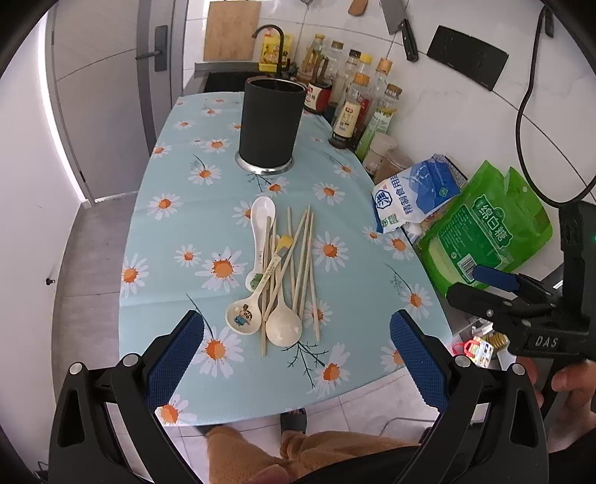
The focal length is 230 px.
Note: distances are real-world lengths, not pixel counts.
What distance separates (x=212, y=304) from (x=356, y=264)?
0.691ft

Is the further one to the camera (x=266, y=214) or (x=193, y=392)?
(x=266, y=214)

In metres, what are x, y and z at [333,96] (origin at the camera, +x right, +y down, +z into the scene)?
(0.099, -0.444, 0.558)

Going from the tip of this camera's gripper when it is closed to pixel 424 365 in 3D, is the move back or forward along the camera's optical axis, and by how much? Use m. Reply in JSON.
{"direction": "back", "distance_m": 0.057}

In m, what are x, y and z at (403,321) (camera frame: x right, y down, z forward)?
(0.049, 0.034, 0.097)

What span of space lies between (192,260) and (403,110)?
51.6cm

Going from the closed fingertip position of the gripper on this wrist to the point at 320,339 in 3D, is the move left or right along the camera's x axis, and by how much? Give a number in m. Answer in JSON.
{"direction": "right", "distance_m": 0.026}

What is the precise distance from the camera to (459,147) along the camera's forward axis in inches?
12.26

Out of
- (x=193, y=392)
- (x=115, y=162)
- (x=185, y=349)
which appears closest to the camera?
(x=185, y=349)

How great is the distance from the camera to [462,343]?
3.989 feet

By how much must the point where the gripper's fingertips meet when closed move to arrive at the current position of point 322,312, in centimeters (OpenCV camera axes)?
(2.9, 4.7, 15.3)

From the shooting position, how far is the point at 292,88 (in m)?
0.351

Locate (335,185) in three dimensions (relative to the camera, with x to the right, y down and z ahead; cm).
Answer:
(7.0, -12.3, 43.7)

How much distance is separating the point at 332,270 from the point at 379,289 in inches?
3.01

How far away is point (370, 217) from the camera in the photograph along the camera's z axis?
0.404 metres

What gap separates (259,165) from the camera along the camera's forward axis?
1.334 ft

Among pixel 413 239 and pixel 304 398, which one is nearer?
pixel 304 398

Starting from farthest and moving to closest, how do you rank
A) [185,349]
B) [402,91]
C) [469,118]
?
[402,91]
[469,118]
[185,349]

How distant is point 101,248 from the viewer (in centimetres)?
111.7

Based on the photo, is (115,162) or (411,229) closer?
(411,229)

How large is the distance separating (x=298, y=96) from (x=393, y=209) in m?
0.254

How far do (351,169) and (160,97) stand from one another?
1202 mm

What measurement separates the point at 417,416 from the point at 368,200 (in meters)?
1.321

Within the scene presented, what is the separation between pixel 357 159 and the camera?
0.502 meters

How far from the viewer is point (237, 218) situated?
34.1 cm

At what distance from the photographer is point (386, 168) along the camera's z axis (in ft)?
1.370

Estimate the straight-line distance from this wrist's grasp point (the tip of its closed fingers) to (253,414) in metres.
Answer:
0.165
